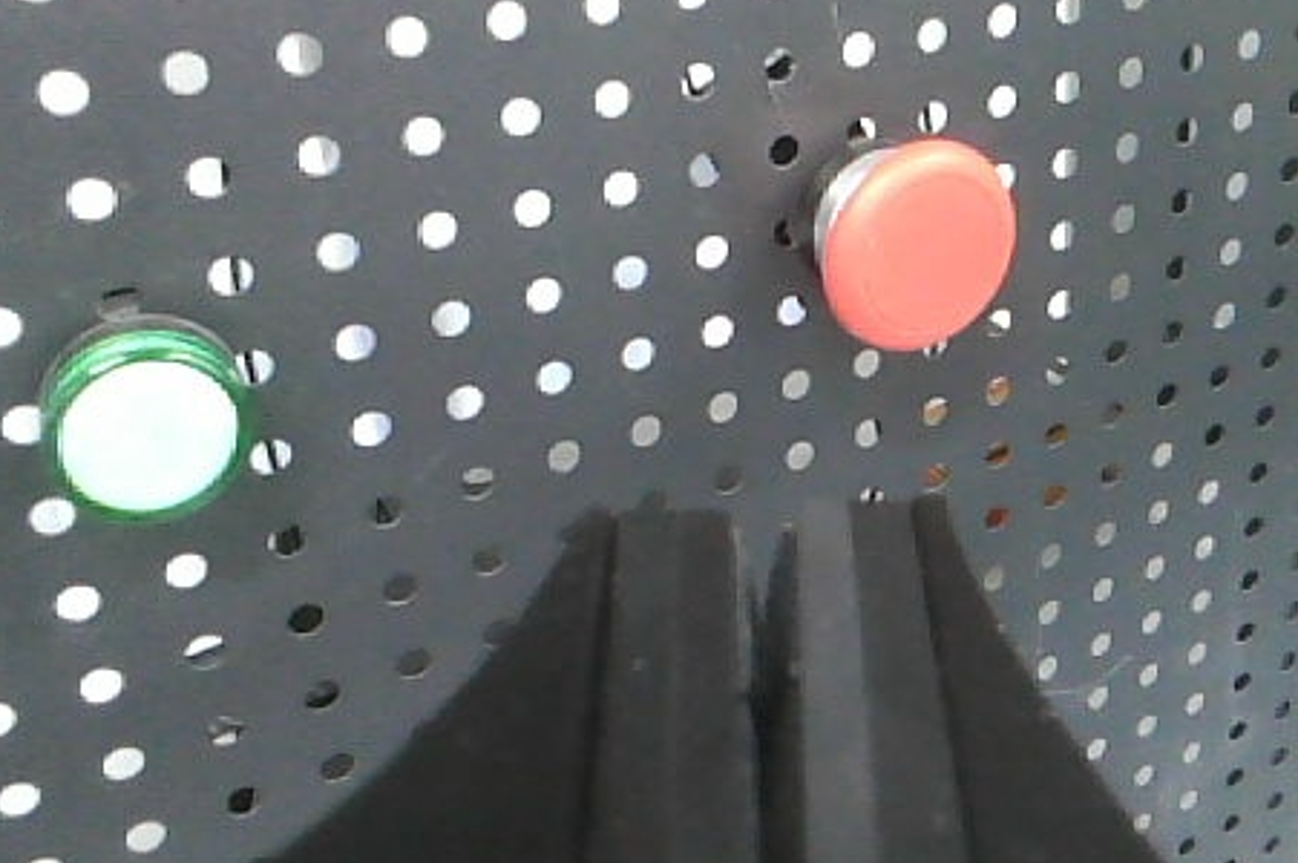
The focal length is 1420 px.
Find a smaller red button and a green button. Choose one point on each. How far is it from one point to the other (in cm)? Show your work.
Smaller red button: at (913, 243), depth ~ 24.5 cm
Green button: at (145, 427), depth ~ 20.7 cm
Difference across the image ~ 11.9 cm
Depth difference = 24.5 - 20.7 = 3.8 cm
Straight-line distance = sqrt(difference across the image**2 + depth difference**2) = sqrt(11.9**2 + 3.8**2) = 12.5 cm
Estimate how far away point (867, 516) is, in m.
0.105
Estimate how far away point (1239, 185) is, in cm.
31.0
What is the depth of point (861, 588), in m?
0.096
